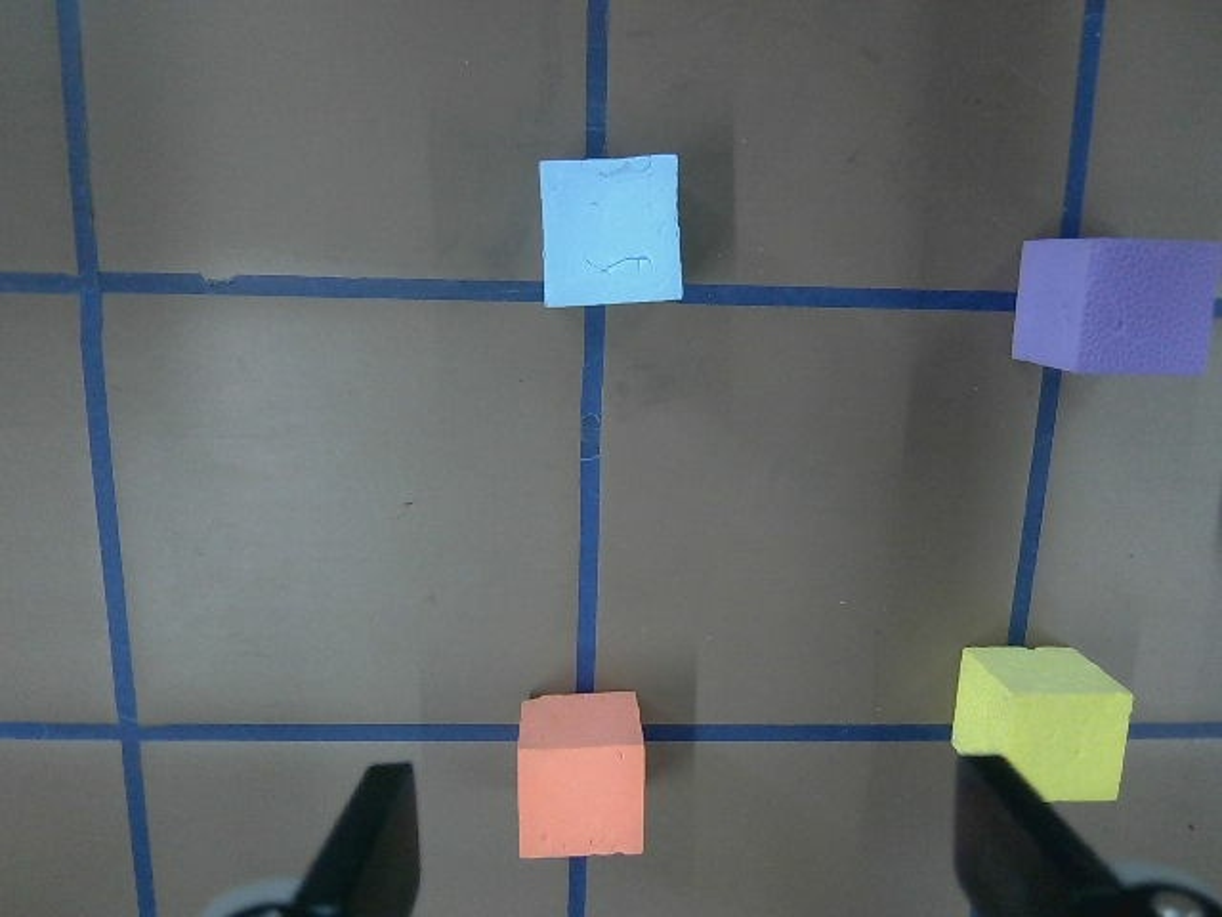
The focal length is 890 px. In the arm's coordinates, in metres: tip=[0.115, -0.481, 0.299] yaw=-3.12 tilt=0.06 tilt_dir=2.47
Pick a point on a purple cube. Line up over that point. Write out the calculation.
Purple cube: at (1104, 304)
Going straight down, the gripper lands at: (614, 484)
Gap right in the image ~ 0.215 m
Gap up in the image ~ 0.085 m
Image right, in the arm's axes = (cos(yaw), sin(yaw)) = (cos(-3.12), sin(-3.12)) = (-1.000, -0.022)
Image up, in the arm's axes = (-sin(yaw), cos(yaw)) = (0.022, -1.000)
Move = gap right * image right + gap up * image up = 0.215 * (-1.000, -0.022) + 0.085 * (0.022, -1.000) = (-0.213, -0.090) m
Target = tip + move = (0.115, -0.481) + (-0.213, -0.090) = (-0.098, -0.571) m
Distance to move = sqrt((-0.213)**2 + (-0.090)**2) = 0.231 m
Lined up before the move (within 0.02 m)? 0.231 >= 0.02, so no
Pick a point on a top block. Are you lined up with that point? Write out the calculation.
Top block: at (608, 209)
Going straight down, the gripper lands at: (614, 484)
Gap right in the image ~ -0.002 m
Gap up in the image ~ 0.130 m
Image right, in the arm's axes = (cos(yaw), sin(yaw)) = (cos(-3.12), sin(-3.12)) = (-1.000, -0.022)
Image up, in the arm's axes = (-sin(yaw), cos(yaw)) = (0.022, -1.000)
Move = gap right * image right + gap up * image up = -0.002 * (-1.000, -0.022) + 0.130 * (0.022, -1.000) = (0.005, -0.130) m
Target = tip + move = (0.115, -0.481) + (0.005, -0.130) = (0.120, -0.611) m
Distance to move = sqrt(0.005**2 + (-0.130)**2) = 0.130 m
Lined up (within 0.02 m)? 0.130 >= 0.02, so no
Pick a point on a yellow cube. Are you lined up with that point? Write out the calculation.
Yellow cube: at (1041, 707)
Going straight down, the gripper lands at: (614, 484)
Gap right in the image ~ 0.205 m
Gap up in the image ~ -0.107 m
Image right, in the arm's axes = (cos(yaw), sin(yaw)) = (cos(-3.12), sin(-3.12)) = (-1.000, -0.022)
Image up, in the arm's axes = (-sin(yaw), cos(yaw)) = (0.022, -1.000)
Move = gap right * image right + gap up * image up = 0.205 * (-1.000, -0.022) + (-0.107) * (0.022, -1.000) = (-0.207, 0.102) m
Target = tip + move = (0.115, -0.481) + (-0.207, 0.102) = (-0.092, -0.379) m
Distance to move = sqrt((-0.207)**2 + 0.102**2) = 0.231 m
Lined up (within 0.02 m)? 0.231 >= 0.02, so no
